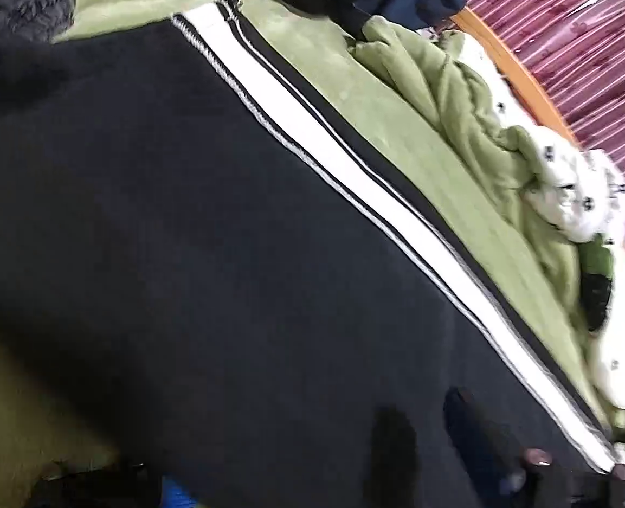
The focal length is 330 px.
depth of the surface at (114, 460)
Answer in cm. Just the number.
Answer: 6.8
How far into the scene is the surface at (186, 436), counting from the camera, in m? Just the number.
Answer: 0.081
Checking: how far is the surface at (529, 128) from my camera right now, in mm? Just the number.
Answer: 466
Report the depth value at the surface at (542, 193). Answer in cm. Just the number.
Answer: 50.5
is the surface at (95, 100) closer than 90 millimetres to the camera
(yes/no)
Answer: no
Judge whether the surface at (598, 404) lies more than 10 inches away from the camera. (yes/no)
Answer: yes
